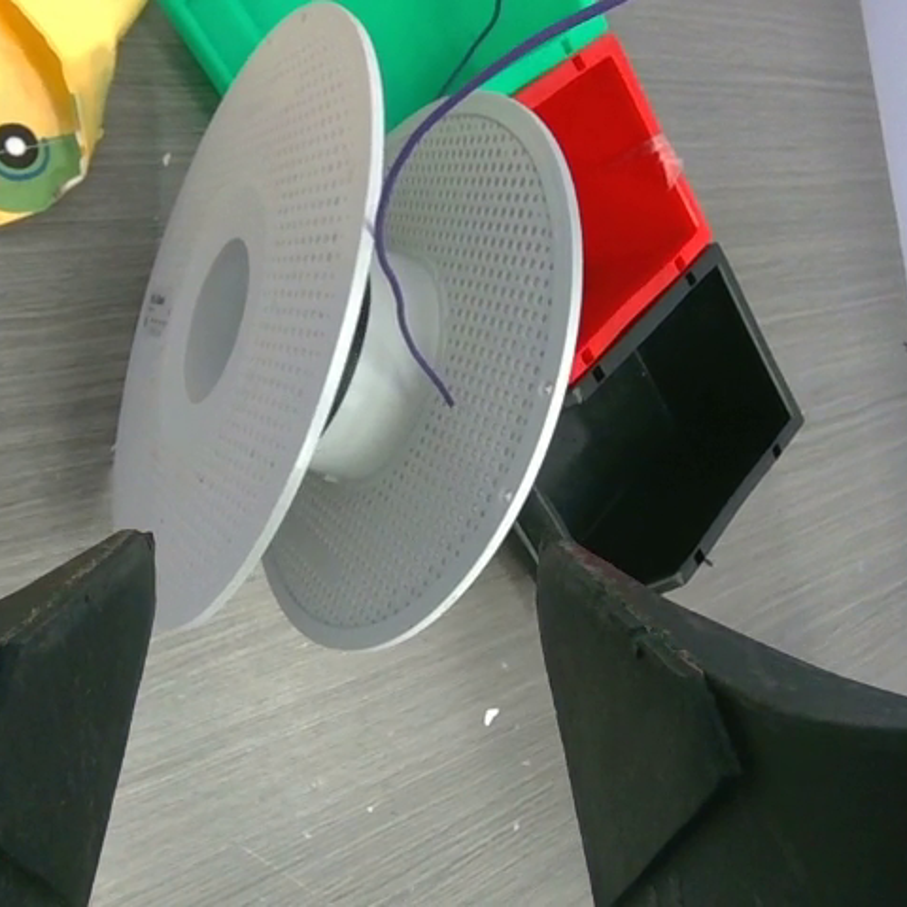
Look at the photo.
[request] After the wrist spins the camera 180 degrees about its viewing axis, where does the red plastic bin at (x=643, y=225) appear, right or left? Return JSON.
[reply] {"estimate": "left"}
[request] With sorted(objs, key=lambda o: o.x), would the red plastic bin at (x=643, y=225) appear before or after a detection at the image's centre column? Return JSON.
[reply] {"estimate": "after"}
